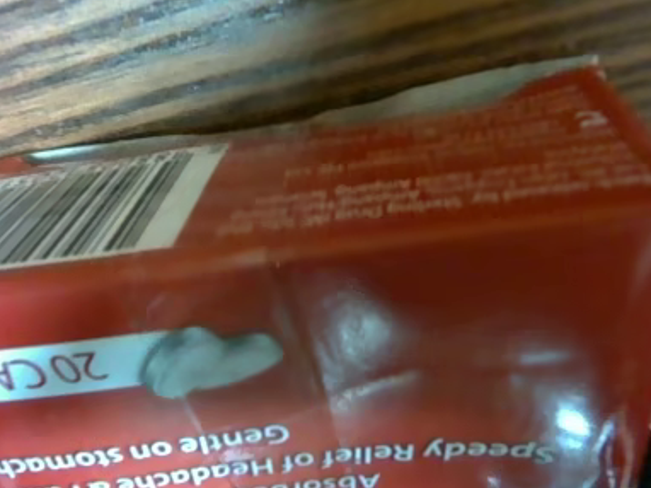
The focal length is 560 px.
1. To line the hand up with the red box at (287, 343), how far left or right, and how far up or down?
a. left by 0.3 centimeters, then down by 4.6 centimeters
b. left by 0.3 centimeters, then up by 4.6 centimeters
b. left by 0.3 centimeters, then up by 4.6 centimeters
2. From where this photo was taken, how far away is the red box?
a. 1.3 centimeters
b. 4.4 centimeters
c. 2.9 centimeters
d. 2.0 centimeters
b. 4.4 centimeters
